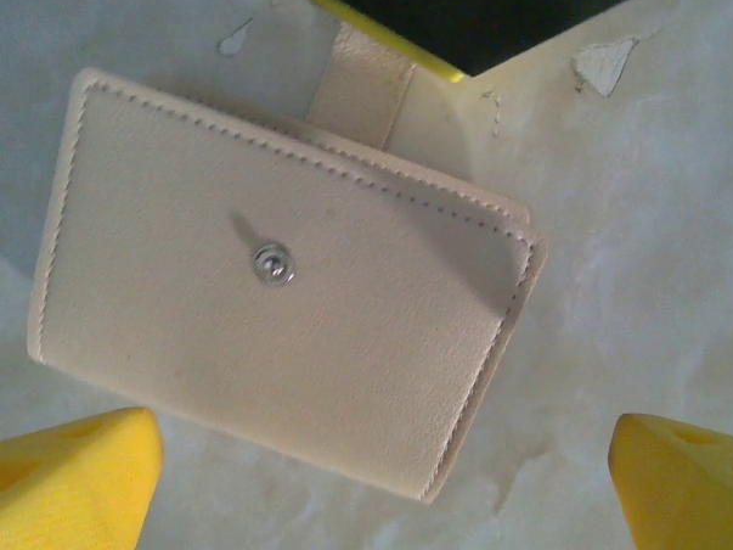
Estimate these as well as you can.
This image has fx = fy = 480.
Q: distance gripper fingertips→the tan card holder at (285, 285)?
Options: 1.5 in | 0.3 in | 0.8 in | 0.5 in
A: 1.5 in
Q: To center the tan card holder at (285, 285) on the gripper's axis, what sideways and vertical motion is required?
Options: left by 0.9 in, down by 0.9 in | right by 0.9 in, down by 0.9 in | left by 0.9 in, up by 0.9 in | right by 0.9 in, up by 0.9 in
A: left by 0.9 in, up by 0.9 in
